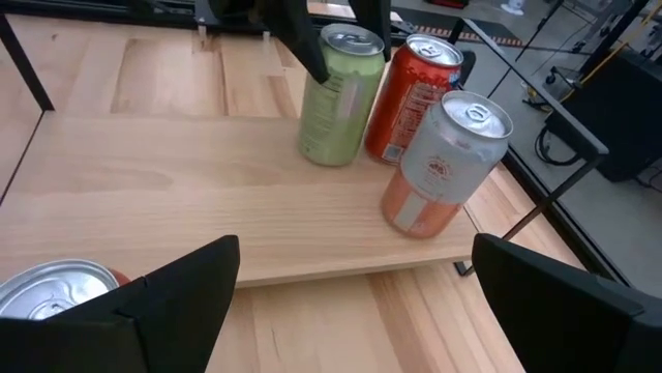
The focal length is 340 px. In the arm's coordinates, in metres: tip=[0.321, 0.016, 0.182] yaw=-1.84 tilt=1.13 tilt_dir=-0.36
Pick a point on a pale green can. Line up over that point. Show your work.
Pale green can: at (336, 98)
Where the gripper would land: below the picture
Error right in the picture ~ 0.008 m
Error up in the picture ~ 0.195 m
Picture right, in the arm's axes = (cos(yaw), sin(yaw)) = (cos(-1.84), sin(-1.84)) = (-0.266, -0.964)
Picture up, in the arm's axes = (-sin(yaw), cos(yaw)) = (0.964, -0.266)
Move = error right * picture right + error up * picture up = 0.008 * (-0.266, -0.964) + 0.195 * (0.964, -0.266) = (0.186, -0.060) m
New position = tip + move = (0.321, 0.016) + (0.186, -0.060) = (0.507, -0.044) m
Length of the move = sqrt(0.186**2 + (-0.060)**2) = 0.195 m
Lined up already (within 0.02 m)? 0.195 >= 0.02, so no
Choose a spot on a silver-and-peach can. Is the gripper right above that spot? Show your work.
Silver-and-peach can: at (440, 165)
Where the gripper would land: below the picture
Error right in the picture ~ 0.086 m
Error up in the picture ~ 0.124 m
Picture right, in the arm's axes = (cos(yaw), sin(yaw)) = (cos(-1.84), sin(-1.84)) = (-0.266, -0.964)
Picture up, in the arm's axes = (-sin(yaw), cos(yaw)) = (0.964, -0.266)
Move = error right * picture right + error up * picture up = 0.086 * (-0.266, -0.964) + 0.124 * (0.964, -0.266) = (0.097, -0.116) m
New position = tip + move = (0.321, 0.016) + (0.097, -0.116) = (0.418, -0.100) m
Length of the move = sqrt(0.097**2 + (-0.116)**2) = 0.151 m
Lined up (within 0.02 m)? 0.151 >= 0.02, so no
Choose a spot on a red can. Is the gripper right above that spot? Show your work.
Red can: at (415, 93)
Where the gripper would land: below the picture
Error right in the picture ~ 0.080 m
Error up in the picture ~ 0.212 m
Picture right, in the arm's axes = (cos(yaw), sin(yaw)) = (cos(-1.84), sin(-1.84)) = (-0.266, -0.964)
Picture up, in the arm's axes = (-sin(yaw), cos(yaw)) = (0.964, -0.266)
Move = error right * picture right + error up * picture up = 0.080 * (-0.266, -0.964) + 0.212 * (0.964, -0.266) = (0.183, -0.134) m
New position = tip + move = (0.321, 0.016) + (0.183, -0.134) = (0.504, -0.118) m
Length of the move = sqrt(0.183**2 + (-0.134)**2) = 0.227 m
Lined up (within 0.02 m)? 0.227 >= 0.02, so no
